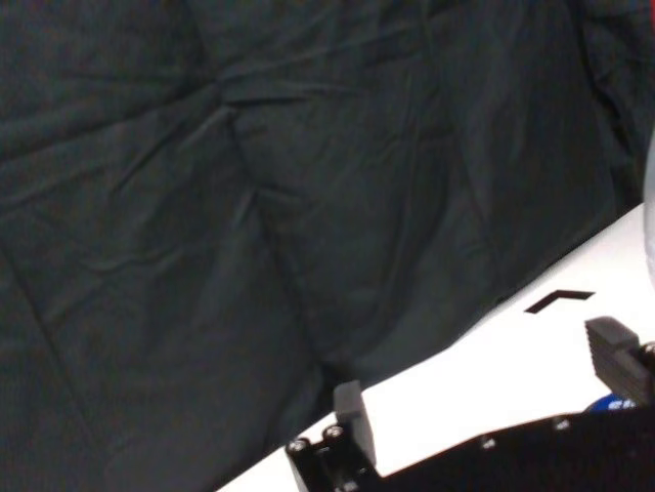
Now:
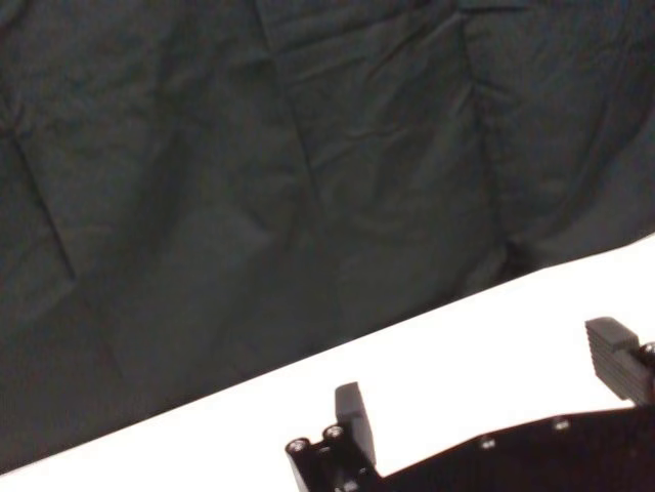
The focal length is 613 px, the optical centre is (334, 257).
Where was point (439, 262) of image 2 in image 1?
[245, 407]
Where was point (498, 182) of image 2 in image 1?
[302, 297]
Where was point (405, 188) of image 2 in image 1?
[187, 324]
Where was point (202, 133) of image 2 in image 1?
out of view
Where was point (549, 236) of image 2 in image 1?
[367, 350]
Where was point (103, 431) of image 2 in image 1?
out of view
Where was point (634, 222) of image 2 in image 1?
[451, 322]
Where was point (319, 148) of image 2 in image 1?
[54, 292]
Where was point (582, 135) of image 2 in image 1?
[385, 235]
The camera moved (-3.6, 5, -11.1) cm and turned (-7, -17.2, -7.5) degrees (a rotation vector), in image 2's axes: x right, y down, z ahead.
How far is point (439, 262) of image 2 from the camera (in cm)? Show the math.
In image 1: (245, 407)
Lens distortion: small
With the camera's turn undone = (245, 407) rotated by (7, 17.2, 7.5) degrees = (416, 328)
Disparity in y = 328 - 262 = 66 px
Pixels from centre = 328 - 257 = 71 px
Depth = (focal length · move down - pixels from centre · move ahead) / disparity = (613 · 5 - 71 · (-11.1)) / 66 = (3065 - (-788.1)) / 66 = 3853.1 / 66 = 58.4 cm
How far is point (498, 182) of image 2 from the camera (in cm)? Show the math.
In image 1: (302, 297)
Lens distortion: small
With the camera's turn undone = (302, 297) rotated by (7, 17.2, 7.5) degrees = (489, 229)
Disparity in y = 229 - 182 = 47 px
Pixels from centre = 229 - 257 = -28 px
Depth = (focal length · move down - pixels from centre · move ahead) / disparity = (613 · 5 - (-28) · (-11.1)) / 47 = (3065 - 310.8) / 47 = 2754.2 / 47 = 58.6 cm
